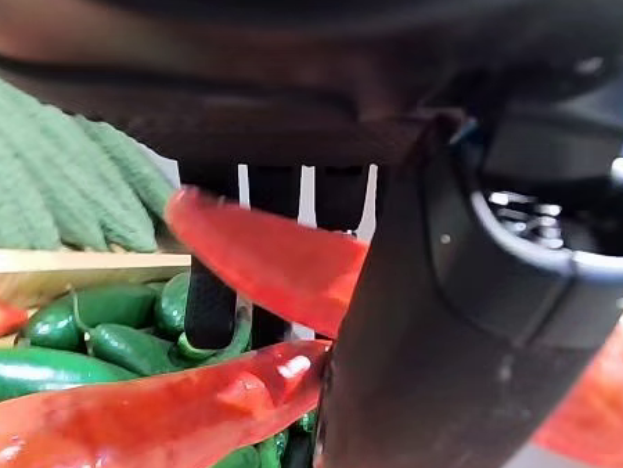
Compared with the spot at pixel [280, 263], is the spot at pixel [457, 391] closer to the camera? Return JSON. -> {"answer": true}
From where this photo was taken, how far away is the spot at pixel [216, 104] in mm? Return JSON. -> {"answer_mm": 59}
Estimate depth: the spot at pixel [49, 53]. Give it in mm. Return JSON. -> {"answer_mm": 52}
Relative to the camera, is the spot at pixel [128, 400] farther off than the spot at pixel [602, 190]? Return JSON. -> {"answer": true}
Length of the straight line joining the spot at pixel [457, 391] and the spot at pixel [602, 190] in mm? Return JSON. -> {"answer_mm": 35}
Distance of the spot at pixel [76, 405] from the lens in mm? Return JSON. -> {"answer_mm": 91}
